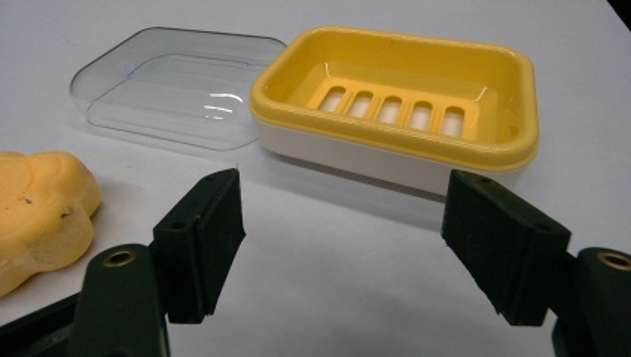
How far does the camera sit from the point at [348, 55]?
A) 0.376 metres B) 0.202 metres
B)
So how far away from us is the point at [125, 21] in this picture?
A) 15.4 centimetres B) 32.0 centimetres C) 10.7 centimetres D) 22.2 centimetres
B)
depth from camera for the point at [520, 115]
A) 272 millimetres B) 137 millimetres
B)
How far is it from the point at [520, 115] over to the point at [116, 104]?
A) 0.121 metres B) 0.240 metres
B)
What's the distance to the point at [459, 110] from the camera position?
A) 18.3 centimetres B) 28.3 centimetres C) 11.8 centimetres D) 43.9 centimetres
A)
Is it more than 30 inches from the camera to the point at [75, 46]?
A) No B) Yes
A)
